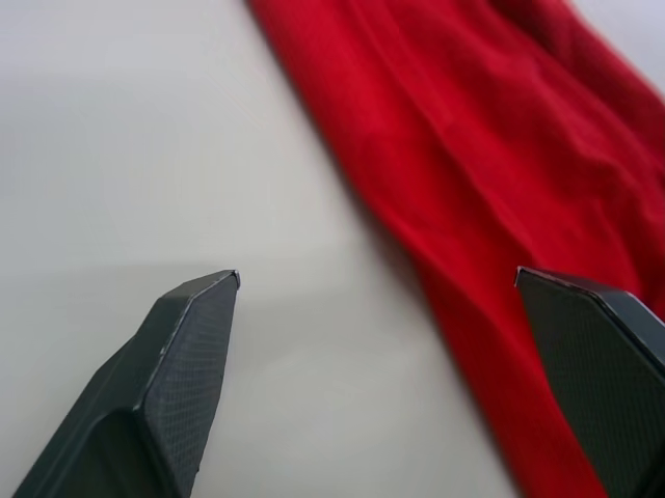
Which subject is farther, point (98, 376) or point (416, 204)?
point (416, 204)

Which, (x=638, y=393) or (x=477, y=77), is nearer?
(x=638, y=393)

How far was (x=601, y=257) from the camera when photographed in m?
0.148

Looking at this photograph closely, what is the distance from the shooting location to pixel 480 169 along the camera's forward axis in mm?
147

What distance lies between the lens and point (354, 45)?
159 mm

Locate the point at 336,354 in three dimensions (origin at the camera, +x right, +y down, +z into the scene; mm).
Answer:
(1, 30, 116)

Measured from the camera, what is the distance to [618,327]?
6.4 cm

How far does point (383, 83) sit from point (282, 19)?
0.053 meters

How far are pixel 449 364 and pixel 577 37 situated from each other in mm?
184

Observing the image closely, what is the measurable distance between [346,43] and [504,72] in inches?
2.76

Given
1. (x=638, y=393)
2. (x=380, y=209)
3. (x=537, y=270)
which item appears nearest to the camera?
(x=638, y=393)

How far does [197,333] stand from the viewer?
0.240ft

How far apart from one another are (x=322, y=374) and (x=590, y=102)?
0.579 feet

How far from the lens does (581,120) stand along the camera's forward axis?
0.592 feet

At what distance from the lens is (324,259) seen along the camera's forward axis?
0.419 feet

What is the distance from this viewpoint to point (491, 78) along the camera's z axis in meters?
0.172

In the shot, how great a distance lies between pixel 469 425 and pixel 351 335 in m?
0.040

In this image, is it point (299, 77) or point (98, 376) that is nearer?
point (98, 376)

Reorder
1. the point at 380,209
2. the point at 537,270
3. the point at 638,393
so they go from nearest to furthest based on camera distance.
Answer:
the point at 638,393
the point at 537,270
the point at 380,209

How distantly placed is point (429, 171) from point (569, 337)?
7.8 cm

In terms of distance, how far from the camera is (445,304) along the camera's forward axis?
0.120 metres

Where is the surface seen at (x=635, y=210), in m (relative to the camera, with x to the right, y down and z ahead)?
(0.116, -0.015, 0.155)

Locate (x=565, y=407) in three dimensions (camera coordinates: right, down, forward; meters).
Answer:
(0.044, 0.030, 0.077)
